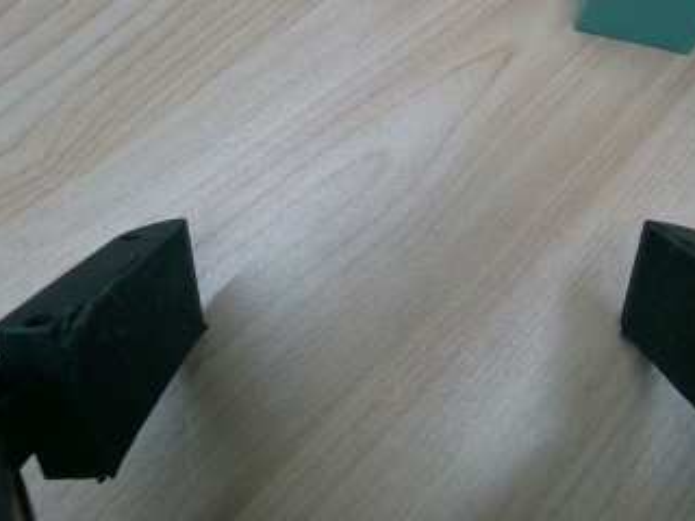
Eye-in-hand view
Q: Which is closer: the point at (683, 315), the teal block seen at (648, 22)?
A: point at (683, 315)
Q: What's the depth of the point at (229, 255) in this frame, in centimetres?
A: 10.5
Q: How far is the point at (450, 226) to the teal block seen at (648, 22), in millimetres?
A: 79
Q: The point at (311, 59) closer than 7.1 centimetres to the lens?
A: no
